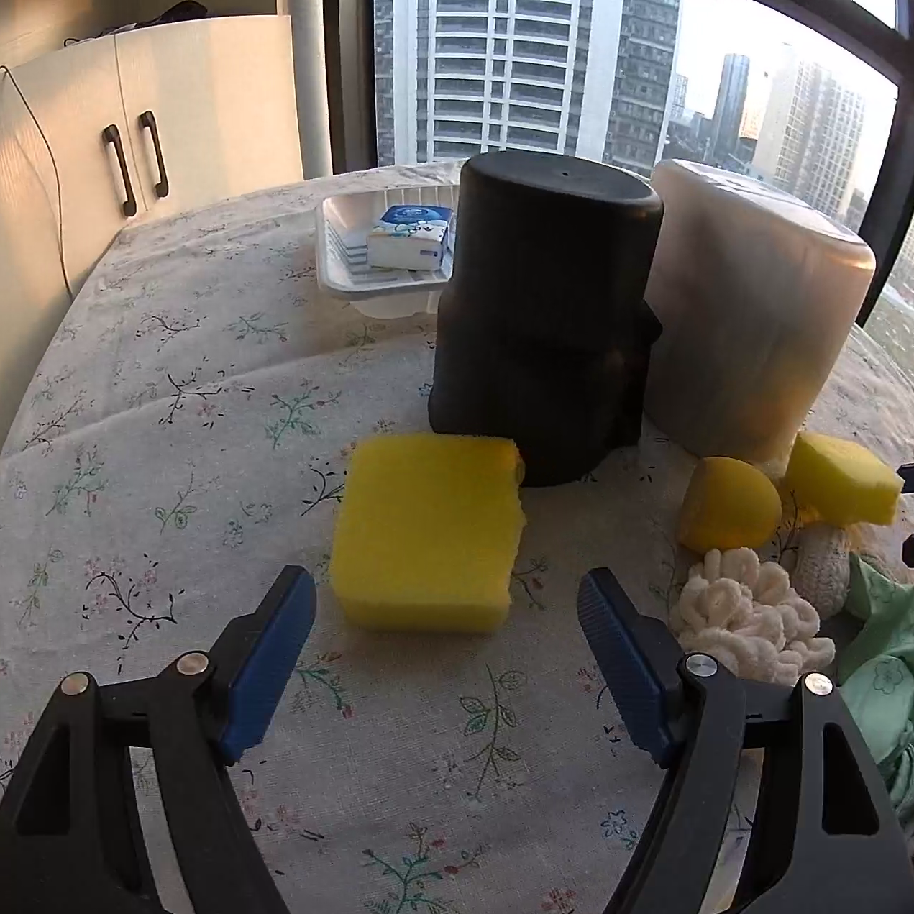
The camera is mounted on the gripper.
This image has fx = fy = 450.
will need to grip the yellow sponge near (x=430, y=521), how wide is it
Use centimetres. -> 5.8 centimetres wide.
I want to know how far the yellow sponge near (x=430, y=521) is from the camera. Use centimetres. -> Looks like 14.0 centimetres.
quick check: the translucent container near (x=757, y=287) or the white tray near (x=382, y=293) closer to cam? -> the translucent container
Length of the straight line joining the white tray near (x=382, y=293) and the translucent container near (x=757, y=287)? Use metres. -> 0.175 metres or so.
